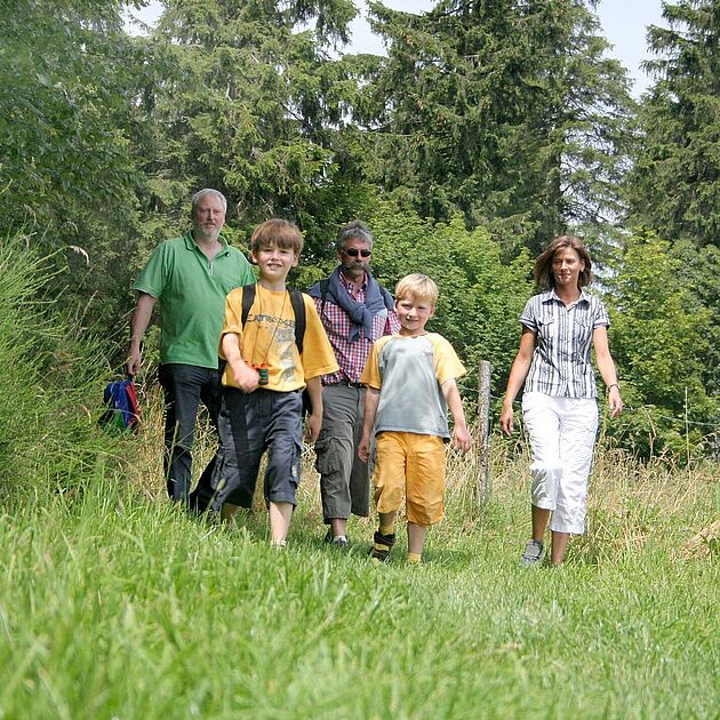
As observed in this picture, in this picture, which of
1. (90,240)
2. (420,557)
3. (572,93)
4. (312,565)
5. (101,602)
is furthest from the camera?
(572,93)

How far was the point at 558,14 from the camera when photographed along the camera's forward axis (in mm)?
36156

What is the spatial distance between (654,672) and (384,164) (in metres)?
31.2

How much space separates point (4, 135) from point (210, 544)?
7542mm

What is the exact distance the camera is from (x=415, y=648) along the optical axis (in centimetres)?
293

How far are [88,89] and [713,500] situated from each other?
893 centimetres

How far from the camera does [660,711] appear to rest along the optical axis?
3109 millimetres

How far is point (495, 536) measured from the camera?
371 inches

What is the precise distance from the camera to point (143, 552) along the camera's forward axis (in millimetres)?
3350

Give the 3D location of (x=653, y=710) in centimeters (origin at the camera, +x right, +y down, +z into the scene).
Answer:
(79, 94, 307)

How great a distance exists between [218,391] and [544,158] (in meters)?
30.4

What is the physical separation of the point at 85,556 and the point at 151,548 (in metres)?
0.49

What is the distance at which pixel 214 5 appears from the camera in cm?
3406

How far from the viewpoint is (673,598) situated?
5.78m

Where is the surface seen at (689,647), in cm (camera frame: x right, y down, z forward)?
(130, 113, 449)

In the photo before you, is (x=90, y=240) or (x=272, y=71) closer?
(x=90, y=240)

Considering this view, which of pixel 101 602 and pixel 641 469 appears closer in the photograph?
pixel 101 602

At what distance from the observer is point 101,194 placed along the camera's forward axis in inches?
513

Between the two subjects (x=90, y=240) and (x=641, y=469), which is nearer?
(x=641, y=469)

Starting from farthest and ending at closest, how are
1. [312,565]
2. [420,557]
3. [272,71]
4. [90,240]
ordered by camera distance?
1. [272,71]
2. [90,240]
3. [420,557]
4. [312,565]

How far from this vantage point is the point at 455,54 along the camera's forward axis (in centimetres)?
3550

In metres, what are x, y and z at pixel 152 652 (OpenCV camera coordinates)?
(-0.41, 0.58, 2.28)

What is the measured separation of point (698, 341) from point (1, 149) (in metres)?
29.0
